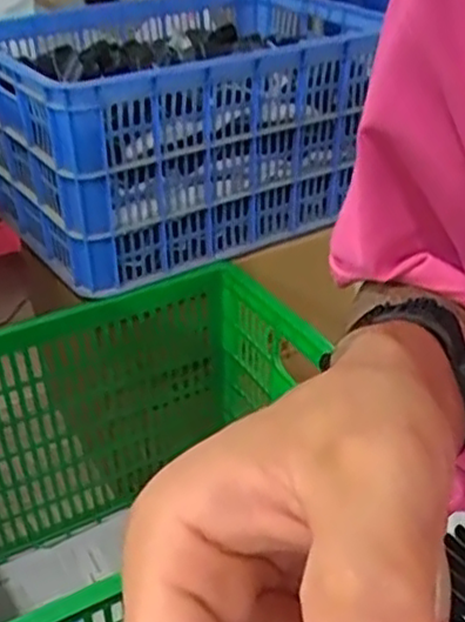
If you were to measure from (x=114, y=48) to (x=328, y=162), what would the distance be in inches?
14.95

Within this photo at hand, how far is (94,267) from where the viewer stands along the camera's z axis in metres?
1.020

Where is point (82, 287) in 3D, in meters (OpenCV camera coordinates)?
(-0.210, -0.032, 1.033)

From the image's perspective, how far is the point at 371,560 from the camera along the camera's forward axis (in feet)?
0.438

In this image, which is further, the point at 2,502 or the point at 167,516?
the point at 2,502

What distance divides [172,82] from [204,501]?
2.783 feet

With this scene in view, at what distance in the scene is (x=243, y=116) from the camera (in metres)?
1.040

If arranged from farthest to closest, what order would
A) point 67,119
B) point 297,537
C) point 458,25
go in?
point 67,119 > point 458,25 > point 297,537

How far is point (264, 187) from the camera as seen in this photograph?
3.652 feet

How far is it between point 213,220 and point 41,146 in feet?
0.855

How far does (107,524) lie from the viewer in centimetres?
117.1

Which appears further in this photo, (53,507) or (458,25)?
(53,507)

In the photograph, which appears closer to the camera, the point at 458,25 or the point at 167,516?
the point at 167,516

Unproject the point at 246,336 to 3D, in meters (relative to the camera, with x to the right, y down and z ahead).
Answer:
(0.021, 0.041, 1.140)

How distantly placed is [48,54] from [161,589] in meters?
1.107

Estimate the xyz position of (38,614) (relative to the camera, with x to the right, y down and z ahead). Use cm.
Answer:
(-16.6, 25.8, 60.6)

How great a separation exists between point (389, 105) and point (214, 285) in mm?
827

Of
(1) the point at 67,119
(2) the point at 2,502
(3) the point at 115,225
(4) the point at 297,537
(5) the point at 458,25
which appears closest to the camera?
(4) the point at 297,537

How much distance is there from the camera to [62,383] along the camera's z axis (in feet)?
3.433

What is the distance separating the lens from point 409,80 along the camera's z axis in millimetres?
301

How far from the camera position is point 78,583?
113.5cm

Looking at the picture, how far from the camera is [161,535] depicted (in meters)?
0.158

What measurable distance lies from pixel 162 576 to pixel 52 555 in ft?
3.492
